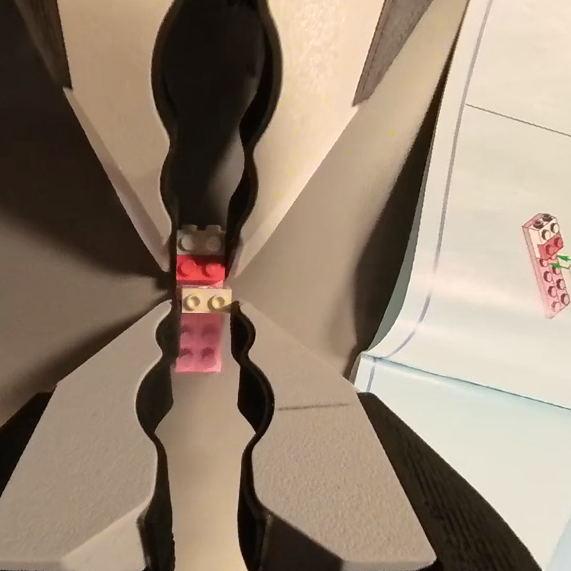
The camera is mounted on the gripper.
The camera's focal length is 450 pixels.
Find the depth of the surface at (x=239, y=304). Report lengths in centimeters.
approximately 13.9 cm
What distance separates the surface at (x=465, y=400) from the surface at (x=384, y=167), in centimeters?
approximately 9.0 cm
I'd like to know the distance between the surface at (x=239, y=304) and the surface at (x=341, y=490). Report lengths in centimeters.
approximately 7.6 cm
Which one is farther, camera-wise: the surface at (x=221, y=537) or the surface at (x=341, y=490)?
the surface at (x=221, y=537)
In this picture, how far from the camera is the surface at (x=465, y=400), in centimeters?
approximately 17.8 cm
